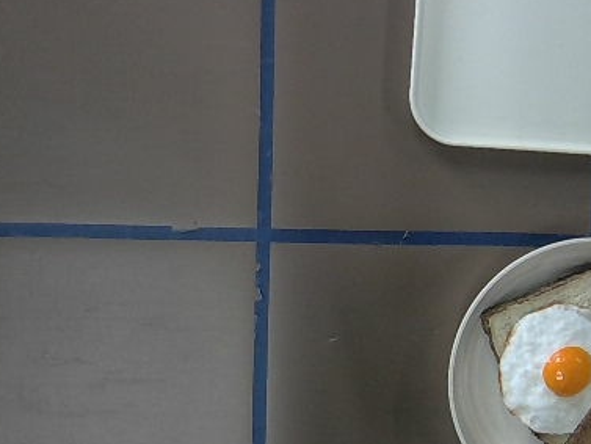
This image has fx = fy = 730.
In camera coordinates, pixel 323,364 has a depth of 20.3 in.
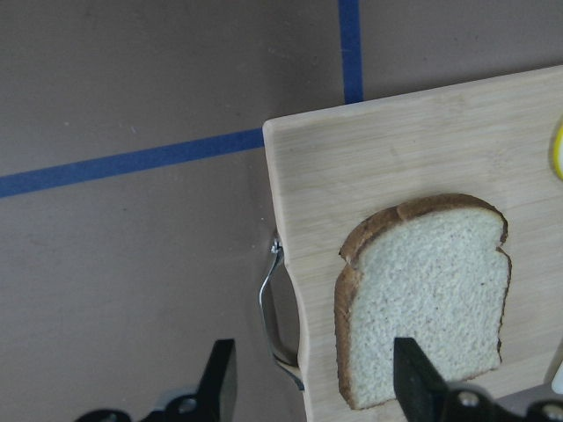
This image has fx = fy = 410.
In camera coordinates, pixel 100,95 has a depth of 7.2 in.
